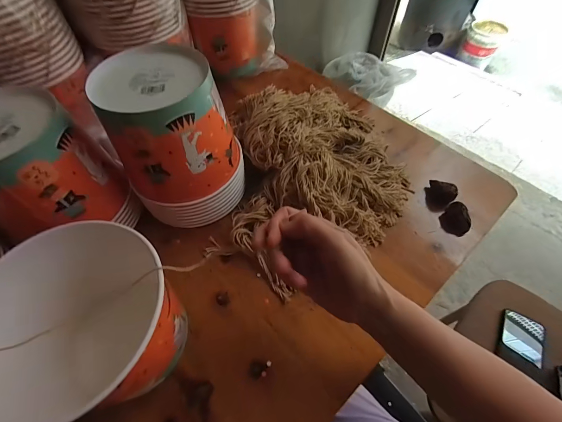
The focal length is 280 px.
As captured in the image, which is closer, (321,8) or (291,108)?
(291,108)

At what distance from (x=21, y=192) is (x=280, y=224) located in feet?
0.877

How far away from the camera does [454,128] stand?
166.6 cm

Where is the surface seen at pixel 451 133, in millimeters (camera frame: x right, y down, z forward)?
(987, -451, 1630)

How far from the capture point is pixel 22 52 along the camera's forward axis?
13.61 inches

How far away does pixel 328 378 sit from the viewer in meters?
0.306

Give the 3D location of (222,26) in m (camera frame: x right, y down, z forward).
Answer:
(-0.112, -0.353, 0.539)

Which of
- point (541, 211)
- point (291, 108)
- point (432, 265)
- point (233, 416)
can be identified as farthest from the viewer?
point (541, 211)

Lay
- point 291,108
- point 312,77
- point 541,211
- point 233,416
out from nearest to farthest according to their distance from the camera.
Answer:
point 233,416
point 291,108
point 312,77
point 541,211

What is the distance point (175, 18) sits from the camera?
45.5cm

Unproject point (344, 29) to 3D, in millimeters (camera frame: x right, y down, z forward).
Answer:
(272, -769, 1191)

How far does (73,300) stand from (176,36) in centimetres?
42.7

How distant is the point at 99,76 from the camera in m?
0.305

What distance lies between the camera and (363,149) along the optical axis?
0.457 m

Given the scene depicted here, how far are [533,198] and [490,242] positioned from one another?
304 mm

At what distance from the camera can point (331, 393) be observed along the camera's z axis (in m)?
0.300

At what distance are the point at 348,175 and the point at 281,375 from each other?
0.272 meters

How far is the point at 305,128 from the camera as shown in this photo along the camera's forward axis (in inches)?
17.62

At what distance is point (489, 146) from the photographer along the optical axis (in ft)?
5.187

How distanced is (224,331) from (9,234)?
290 millimetres

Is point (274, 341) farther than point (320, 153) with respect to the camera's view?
No

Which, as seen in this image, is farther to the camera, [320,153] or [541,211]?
[541,211]

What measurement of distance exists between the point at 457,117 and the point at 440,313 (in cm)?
131.8
